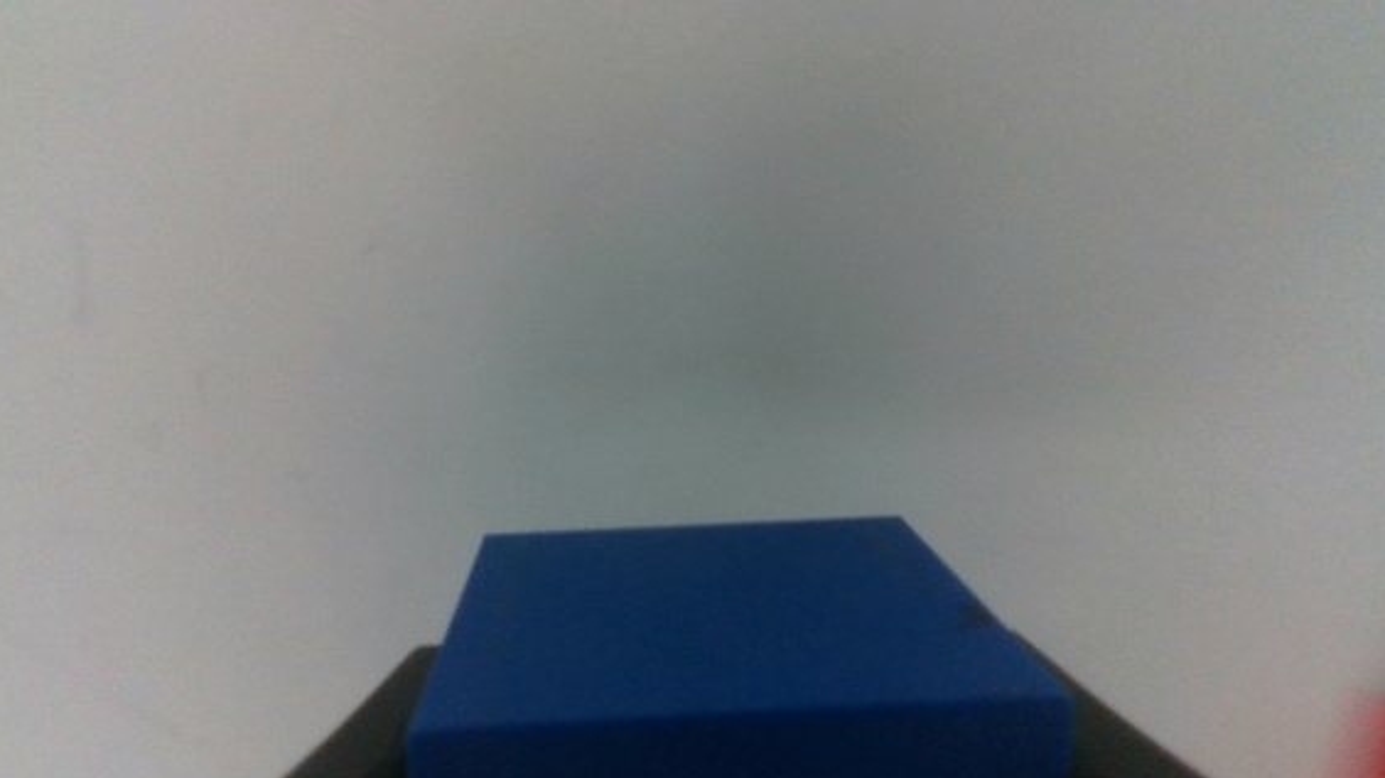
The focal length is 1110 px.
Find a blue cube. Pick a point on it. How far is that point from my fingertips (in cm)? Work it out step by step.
Where the fingertips would meet: pixel (729, 714), depth ~ 11.9 cm
Blue cube: pixel (735, 703), depth ~ 9.7 cm
Ahead = object depth - fingertip depth = 9.7 - 11.9 = -2.2 cm
Right of the fingertips ~ 0.0 cm
Down from the fingertips ~ -0.6 cm
Straight-line distance = sqrt(ahead**2 + right**2 + down**2) = sqrt((-2.2)**2 + 0.0**2 + (-0.6)**2) = 2.3 cm
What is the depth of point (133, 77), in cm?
19.1
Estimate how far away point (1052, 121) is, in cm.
20.0
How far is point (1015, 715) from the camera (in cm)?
9.7
